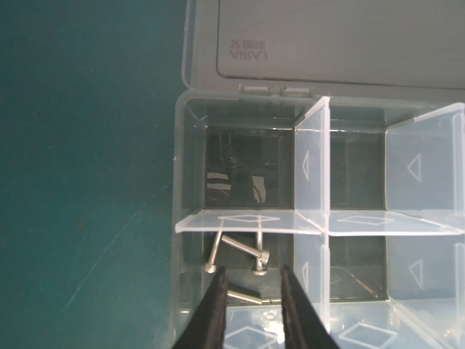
Q: In order to align with the lid at pixel [370, 45], should the arm translate left or right?
A: Right
Q: Would the jaws have to travel up or down in the wrist-cam image to be aimed directly at the lid at pixel [370, 45]?
A: Up
Q: how much further does the gripper need to advance to be level with the lid at pixel [370, 45]
A: 0.110 m
